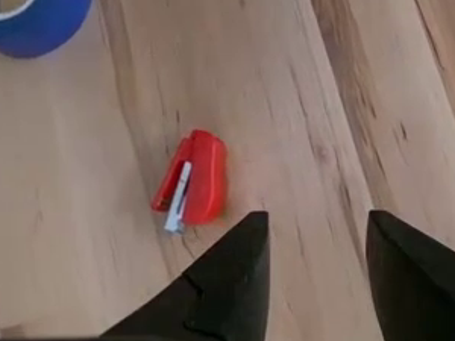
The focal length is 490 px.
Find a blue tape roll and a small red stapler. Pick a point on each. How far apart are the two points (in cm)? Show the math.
Blue tape roll: at (23, 32), depth ≈ 22.1 cm
Small red stapler: at (193, 191), depth ≈ 20.4 cm
Offset in the image plane ≈ 10.7 cm
Depth offset = 22.1 - 20.4 = 1.7 cm
Total distance = √(offset in the image plane² + depth offset²) = √(10.7² + 1.7²) = 10.8 cm
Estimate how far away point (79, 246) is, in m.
0.223
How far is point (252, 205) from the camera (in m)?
0.216
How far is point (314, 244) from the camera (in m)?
0.210
